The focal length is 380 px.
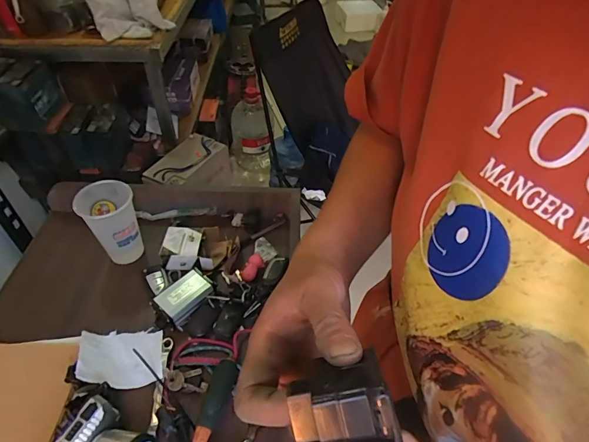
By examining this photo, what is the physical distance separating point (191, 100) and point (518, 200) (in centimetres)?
180.1

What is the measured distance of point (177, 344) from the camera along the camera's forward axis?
0.561 metres

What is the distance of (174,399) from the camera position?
506 millimetres

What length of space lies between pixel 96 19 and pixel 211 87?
0.906 m

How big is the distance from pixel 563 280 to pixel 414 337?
0.096 meters

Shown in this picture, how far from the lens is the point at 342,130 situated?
1.770m

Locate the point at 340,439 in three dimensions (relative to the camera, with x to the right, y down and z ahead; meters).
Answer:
(0.020, 0.097, 0.167)

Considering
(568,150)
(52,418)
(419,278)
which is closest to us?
(568,150)

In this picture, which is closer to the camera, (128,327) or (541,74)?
(541,74)

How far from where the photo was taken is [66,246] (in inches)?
25.72

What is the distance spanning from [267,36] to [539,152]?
126.2 centimetres

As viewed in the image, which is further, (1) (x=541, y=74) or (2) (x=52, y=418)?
(2) (x=52, y=418)

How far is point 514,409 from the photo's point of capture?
0.588 feet

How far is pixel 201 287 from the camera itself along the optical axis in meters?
0.602

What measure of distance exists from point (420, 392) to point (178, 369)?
38.6cm

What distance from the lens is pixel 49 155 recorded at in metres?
1.321

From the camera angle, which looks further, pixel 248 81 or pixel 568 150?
pixel 248 81

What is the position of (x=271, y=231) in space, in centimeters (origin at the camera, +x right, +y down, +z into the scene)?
(-4.4, 2.1, 72.9)

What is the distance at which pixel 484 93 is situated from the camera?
182mm

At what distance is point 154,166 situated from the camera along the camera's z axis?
1.406 metres

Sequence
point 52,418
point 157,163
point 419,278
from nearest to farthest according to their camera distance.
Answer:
point 419,278
point 52,418
point 157,163

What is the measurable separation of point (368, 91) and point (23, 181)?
1.459 metres

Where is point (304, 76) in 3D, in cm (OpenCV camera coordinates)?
(4.1, -57.6, 149.6)
